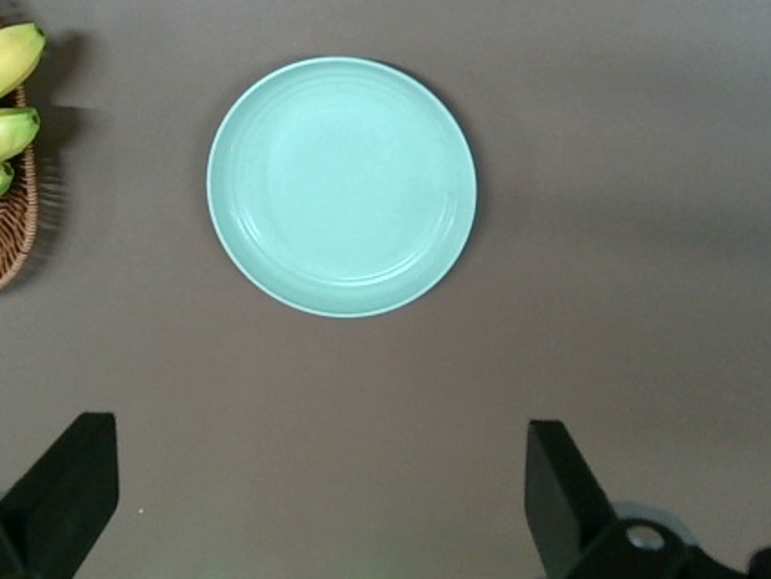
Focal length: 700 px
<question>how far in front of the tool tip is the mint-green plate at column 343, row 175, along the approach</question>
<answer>About 372 mm</answer>
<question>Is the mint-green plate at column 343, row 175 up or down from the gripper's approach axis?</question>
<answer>Up</answer>
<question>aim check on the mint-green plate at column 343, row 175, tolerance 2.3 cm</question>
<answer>Nope</answer>
